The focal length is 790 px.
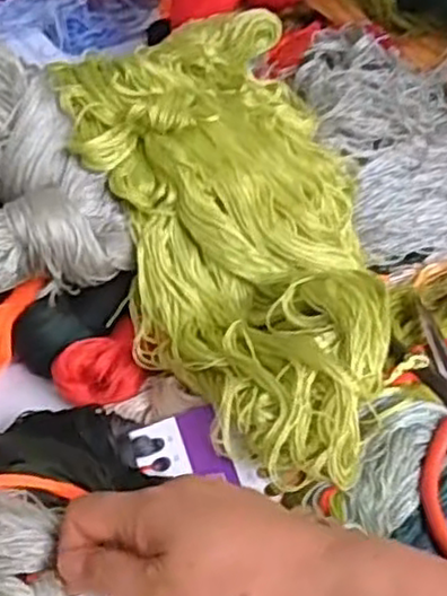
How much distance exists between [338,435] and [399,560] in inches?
4.28

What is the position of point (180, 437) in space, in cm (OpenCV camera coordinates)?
(-2.6, 8.4, 47.0)

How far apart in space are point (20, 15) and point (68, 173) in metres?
0.45

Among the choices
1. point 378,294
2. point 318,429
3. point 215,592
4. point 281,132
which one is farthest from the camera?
point 281,132

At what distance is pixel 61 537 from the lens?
0.38m

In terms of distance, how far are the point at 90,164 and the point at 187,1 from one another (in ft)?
0.96

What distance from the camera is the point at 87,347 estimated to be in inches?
20.69

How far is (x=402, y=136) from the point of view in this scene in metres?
0.62

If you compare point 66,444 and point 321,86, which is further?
point 321,86

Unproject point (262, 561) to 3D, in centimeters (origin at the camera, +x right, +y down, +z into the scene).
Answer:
(1.7, 11.1, 32.6)

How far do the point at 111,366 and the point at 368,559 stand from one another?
249 millimetres

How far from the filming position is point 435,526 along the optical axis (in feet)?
1.35

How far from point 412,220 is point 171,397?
235 millimetres

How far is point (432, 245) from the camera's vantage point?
610mm

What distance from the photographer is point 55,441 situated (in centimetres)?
45.3

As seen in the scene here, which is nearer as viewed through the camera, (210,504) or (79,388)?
(210,504)

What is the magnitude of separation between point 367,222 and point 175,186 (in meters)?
0.15

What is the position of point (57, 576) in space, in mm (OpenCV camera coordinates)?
(-82, 137, 376)

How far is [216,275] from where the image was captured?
0.52m

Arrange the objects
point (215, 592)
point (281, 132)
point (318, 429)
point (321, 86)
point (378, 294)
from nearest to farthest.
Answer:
point (215, 592) → point (318, 429) → point (378, 294) → point (281, 132) → point (321, 86)

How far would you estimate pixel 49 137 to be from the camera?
0.54m

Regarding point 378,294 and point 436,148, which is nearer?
point 378,294

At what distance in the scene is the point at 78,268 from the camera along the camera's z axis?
0.52 meters
